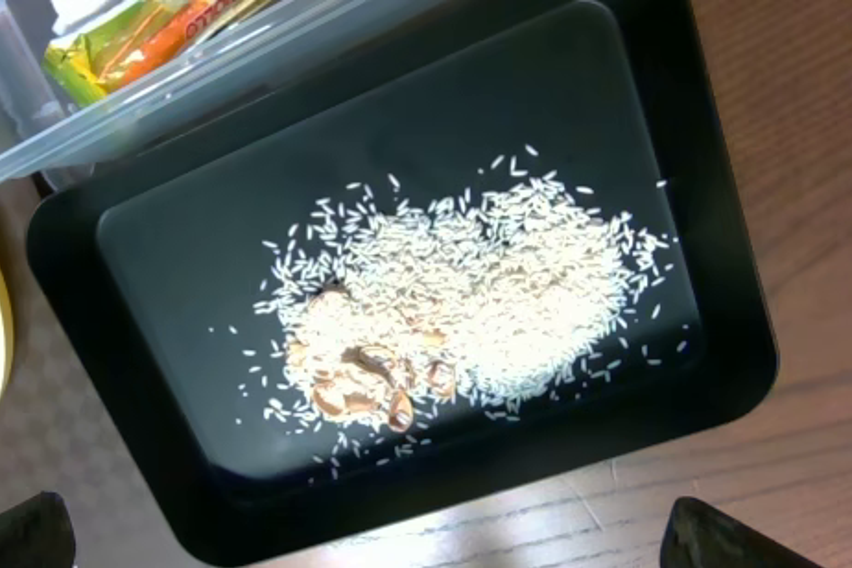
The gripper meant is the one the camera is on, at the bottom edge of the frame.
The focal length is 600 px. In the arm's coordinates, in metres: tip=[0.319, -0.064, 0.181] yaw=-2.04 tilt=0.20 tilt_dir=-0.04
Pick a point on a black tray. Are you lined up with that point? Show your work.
Black tray: at (572, 76)
Where the gripper would land: (396, 306)
Offset right in the image ≈ 0.070 m
Offset up in the image ≈ 0.099 m
Image right, in the arm's axes = (cos(yaw), sin(yaw)) = (cos(-2.04), sin(-2.04)) = (-0.452, -0.892)
Image up, in the arm's axes = (-sin(yaw), cos(yaw)) = (0.892, -0.452)
Move = offset right × image right + offset up × image up = 0.070 × (-0.452, -0.892) + 0.099 × (0.892, -0.452) = (0.057, -0.107) m
New position = tip + move = (0.319, -0.064) + (0.057, -0.107) = (0.376, -0.171) m
Length of the move = √(0.057² + (-0.107)²) = 0.121 m
Lined up (within 0.02 m)? 0.121 ≥ 0.02, so no
